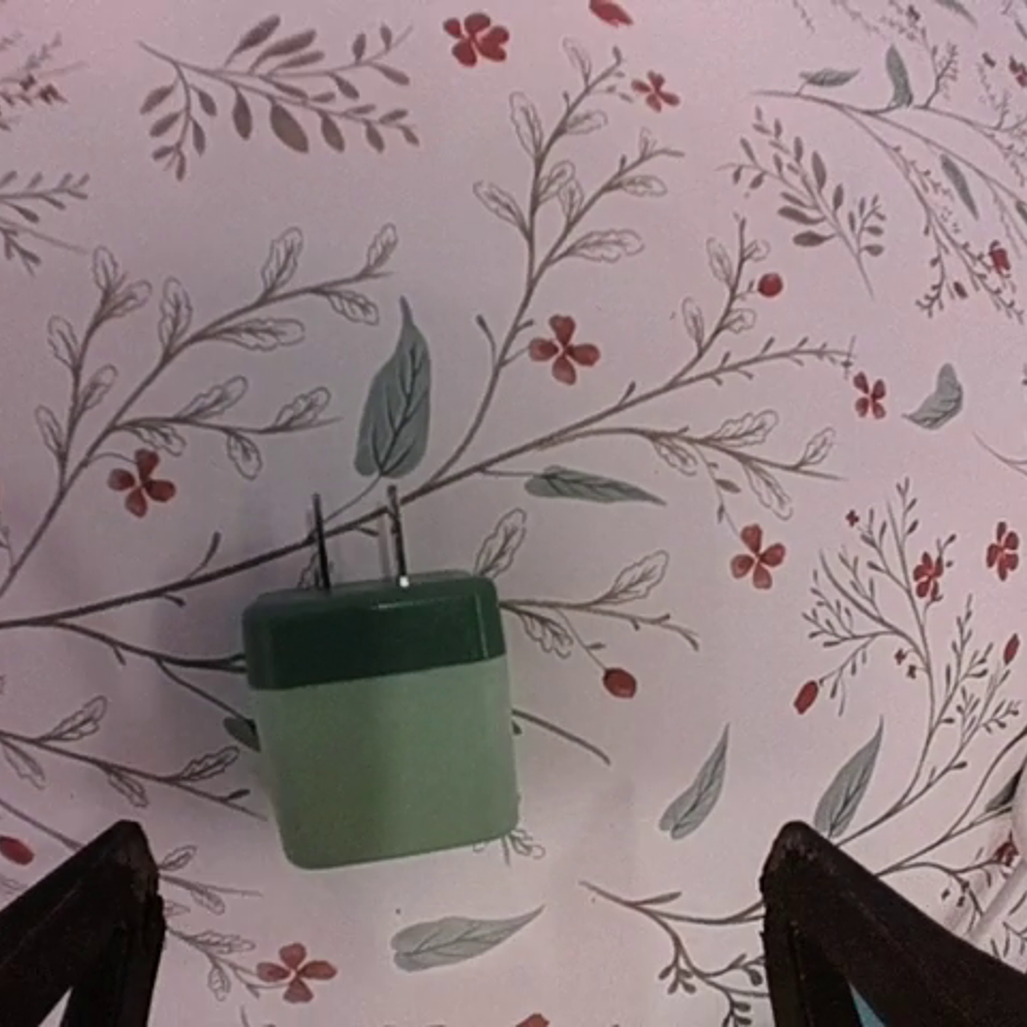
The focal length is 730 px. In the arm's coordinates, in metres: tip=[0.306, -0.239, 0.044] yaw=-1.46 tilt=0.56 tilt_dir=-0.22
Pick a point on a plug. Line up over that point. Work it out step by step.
Plug: pixel (386, 717)
Spot straight below the gripper: (441, 841)
Error right in the image ≈ -0.009 m
Error up in the image ≈ 0.021 m
Image right, in the arm's axes = (cos(yaw), sin(yaw)) = (cos(-1.46), sin(-1.46)) = (0.111, -0.994)
Image up, in the arm's axes = (-sin(yaw), cos(yaw)) = (0.994, 0.111)
Move = error right * image right + error up * image up = -0.009 * (0.111, -0.994) + 0.021 * (0.994, 0.111) = (0.020, 0.011) m
Goal = tip + move = (0.306, -0.239) + (0.020, 0.011) = (0.326, -0.228) m
Length of the move = sqrt(0.020^2 + 0.011^2) = 0.023 m
Lined up already (within 0.02 m)? 0.023 >= 0.02, so no
